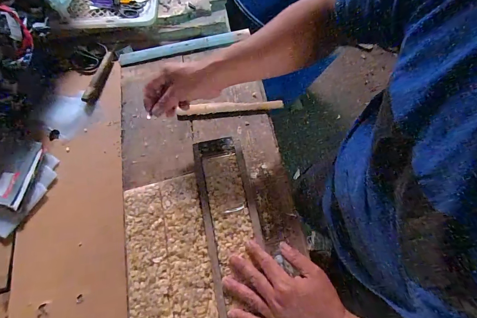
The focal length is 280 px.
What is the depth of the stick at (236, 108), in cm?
57.8
